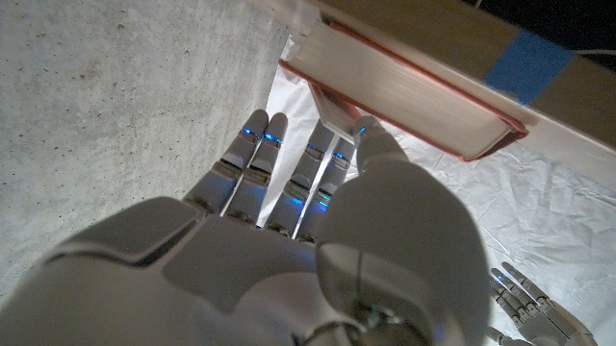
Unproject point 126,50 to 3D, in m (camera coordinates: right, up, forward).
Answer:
(-0.309, 0.206, 0.372)

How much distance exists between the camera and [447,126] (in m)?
0.154

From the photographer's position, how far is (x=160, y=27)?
16.02 inches

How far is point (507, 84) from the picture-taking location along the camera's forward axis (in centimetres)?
9.9

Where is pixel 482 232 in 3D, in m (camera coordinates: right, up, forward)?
(0.693, -0.194, 0.828)

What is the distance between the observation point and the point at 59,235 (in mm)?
413

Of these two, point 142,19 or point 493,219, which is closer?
point 142,19

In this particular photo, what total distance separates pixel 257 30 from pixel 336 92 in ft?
2.257

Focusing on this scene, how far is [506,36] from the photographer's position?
0.095 meters

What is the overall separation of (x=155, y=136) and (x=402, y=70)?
0.567 metres

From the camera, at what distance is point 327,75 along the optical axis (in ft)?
0.491

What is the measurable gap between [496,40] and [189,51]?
1.870 ft

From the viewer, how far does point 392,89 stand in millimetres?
148

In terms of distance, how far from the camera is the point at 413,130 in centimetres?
15.9

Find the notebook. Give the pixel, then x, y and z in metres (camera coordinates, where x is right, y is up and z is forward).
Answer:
(404, 91), at (0.070, 0.055, 0.148)

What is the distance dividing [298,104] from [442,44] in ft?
2.619

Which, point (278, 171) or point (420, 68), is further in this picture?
point (278, 171)
